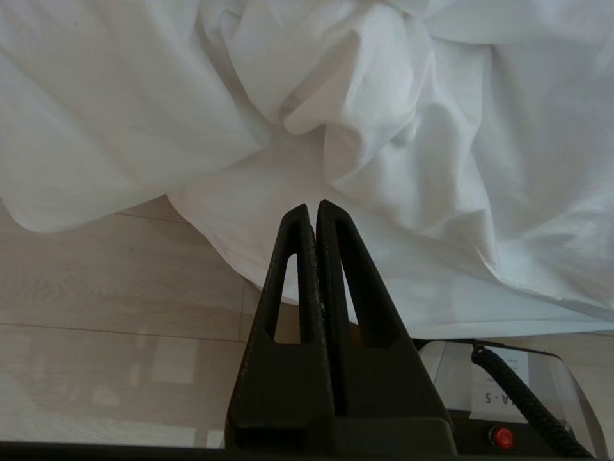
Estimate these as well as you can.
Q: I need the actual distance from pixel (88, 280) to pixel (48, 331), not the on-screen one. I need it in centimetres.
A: 10.1 cm
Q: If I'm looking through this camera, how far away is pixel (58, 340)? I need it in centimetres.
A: 64.6 cm
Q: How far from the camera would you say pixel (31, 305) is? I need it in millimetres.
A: 638 mm
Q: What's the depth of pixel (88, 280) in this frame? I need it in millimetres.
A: 675 mm
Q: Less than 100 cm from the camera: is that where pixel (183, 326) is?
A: yep
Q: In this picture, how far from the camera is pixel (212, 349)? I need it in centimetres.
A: 73.5 cm
